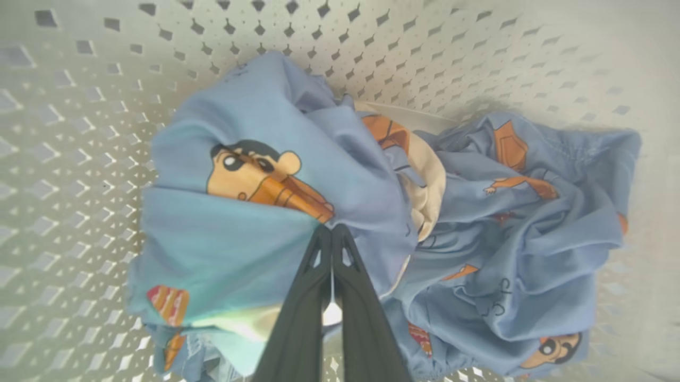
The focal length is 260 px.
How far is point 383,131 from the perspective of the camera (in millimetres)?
137

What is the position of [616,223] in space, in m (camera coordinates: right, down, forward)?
(0.123, 0.017, 0.111)

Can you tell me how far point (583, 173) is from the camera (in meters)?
0.14

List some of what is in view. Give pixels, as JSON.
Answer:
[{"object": "clothes", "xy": [212, 238]}]

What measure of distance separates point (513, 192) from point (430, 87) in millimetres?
73

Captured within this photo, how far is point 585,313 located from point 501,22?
0.13 metres

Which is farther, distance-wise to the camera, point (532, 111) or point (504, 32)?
point (532, 111)

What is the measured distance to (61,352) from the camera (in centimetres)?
7.9

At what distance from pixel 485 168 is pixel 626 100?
0.07 metres

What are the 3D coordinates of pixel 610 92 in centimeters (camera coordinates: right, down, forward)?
(13.3, -4.5, 12.2)

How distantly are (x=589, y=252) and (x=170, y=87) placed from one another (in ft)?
0.63

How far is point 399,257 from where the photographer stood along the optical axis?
11.7 cm

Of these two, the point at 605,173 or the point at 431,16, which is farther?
the point at 605,173

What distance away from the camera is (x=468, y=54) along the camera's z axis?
4.66 inches

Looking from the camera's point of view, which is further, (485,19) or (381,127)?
(381,127)

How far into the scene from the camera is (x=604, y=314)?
14.2 centimetres

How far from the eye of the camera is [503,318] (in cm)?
13.1

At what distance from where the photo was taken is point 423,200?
0.14m
